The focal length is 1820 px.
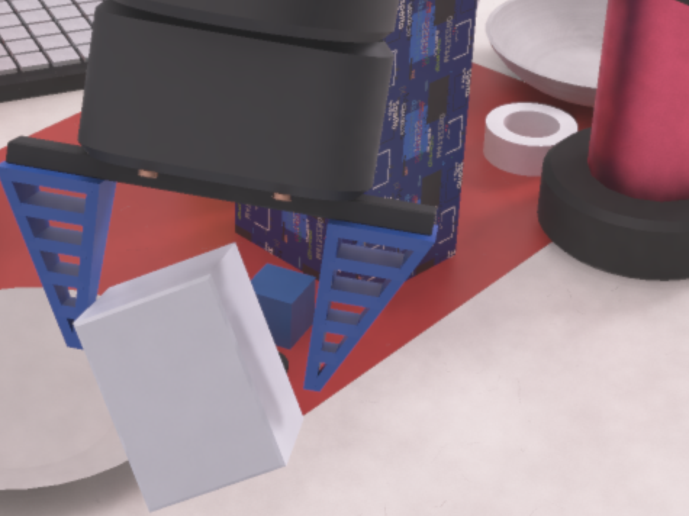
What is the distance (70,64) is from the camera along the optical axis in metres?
1.063

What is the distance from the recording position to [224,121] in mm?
443

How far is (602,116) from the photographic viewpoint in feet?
2.992

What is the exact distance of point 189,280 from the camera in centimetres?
45.0

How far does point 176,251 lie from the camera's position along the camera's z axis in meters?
0.920

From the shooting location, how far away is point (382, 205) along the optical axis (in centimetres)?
45.7

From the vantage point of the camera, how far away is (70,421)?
79.2 cm

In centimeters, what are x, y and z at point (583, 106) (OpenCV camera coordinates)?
(14.2, -9.0, 107.5)

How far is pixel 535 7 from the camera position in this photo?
1.136m

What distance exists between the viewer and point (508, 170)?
39.51 inches

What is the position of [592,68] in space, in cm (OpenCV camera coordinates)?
(15.2, -11.6, 111.0)

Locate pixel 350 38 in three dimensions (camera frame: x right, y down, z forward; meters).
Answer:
(0.001, -0.053, 0.434)
